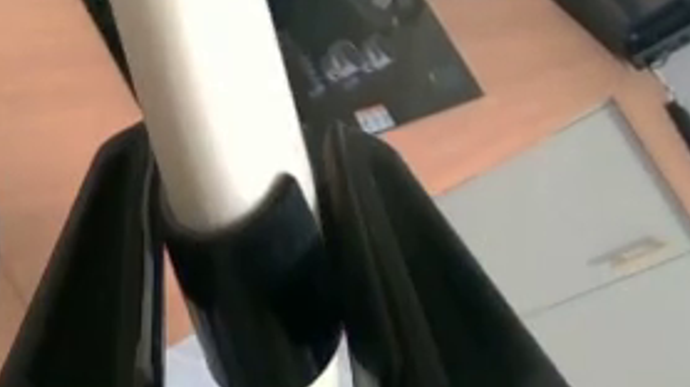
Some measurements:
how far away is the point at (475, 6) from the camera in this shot 1.380 metres from the camera.
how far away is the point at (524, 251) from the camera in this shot 2.003 metres from the camera.
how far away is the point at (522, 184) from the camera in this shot 1.963 metres from the camera.
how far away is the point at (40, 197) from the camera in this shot 0.486 metres from the camera.
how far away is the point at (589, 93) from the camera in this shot 1.687 metres from the camera.
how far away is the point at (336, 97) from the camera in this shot 0.854 metres from the camera.
